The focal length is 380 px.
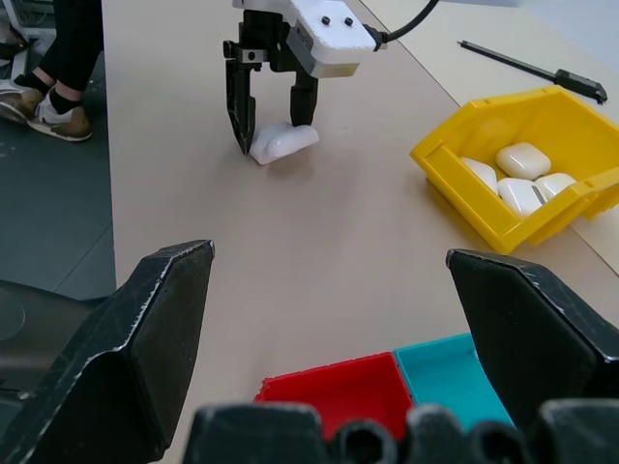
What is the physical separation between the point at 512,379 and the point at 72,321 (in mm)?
397

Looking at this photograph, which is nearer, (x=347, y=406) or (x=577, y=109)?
(x=347, y=406)

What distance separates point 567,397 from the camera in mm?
61

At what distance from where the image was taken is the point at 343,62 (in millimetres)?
247

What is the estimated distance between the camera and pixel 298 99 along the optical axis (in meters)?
0.325

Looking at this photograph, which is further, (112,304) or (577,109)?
(577,109)

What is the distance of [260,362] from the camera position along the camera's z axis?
0.222 m

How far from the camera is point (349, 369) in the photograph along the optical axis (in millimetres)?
192

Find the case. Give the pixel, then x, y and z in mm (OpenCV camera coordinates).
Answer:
(284, 140), at (-16, -72, 312)

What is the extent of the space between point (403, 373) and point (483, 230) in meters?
0.150

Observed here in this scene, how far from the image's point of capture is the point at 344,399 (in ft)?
0.679

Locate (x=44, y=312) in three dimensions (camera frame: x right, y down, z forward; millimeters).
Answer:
(-237, 76, 347)

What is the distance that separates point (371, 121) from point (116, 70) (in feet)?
0.872

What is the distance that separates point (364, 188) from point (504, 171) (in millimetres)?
153

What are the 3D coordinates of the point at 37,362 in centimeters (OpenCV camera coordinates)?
(-23.0, 11.5, 32.7)

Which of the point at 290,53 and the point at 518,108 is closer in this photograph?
the point at 290,53

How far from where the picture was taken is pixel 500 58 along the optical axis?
1.914ft

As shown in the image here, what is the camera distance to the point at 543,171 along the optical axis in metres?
0.372
